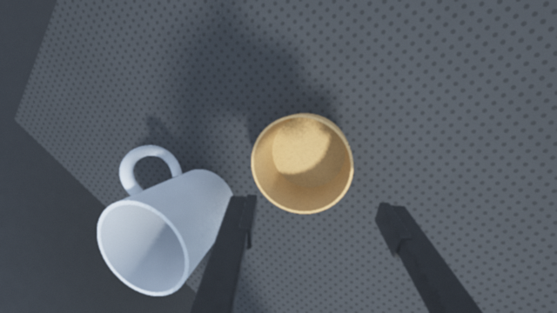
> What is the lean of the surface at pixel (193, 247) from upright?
2°.
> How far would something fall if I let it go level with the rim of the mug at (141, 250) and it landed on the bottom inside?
9.1 centimeters.
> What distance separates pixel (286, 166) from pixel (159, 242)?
15.9 centimeters.
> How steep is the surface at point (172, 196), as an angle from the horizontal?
87°.
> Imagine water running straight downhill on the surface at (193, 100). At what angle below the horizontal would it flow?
0°.
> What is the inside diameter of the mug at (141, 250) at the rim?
8.2 centimeters.
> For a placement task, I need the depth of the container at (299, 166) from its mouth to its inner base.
4.7 centimeters.
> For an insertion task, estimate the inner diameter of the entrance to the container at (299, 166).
7.8 centimeters.
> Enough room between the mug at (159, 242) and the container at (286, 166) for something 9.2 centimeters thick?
No.
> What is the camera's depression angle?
70°.
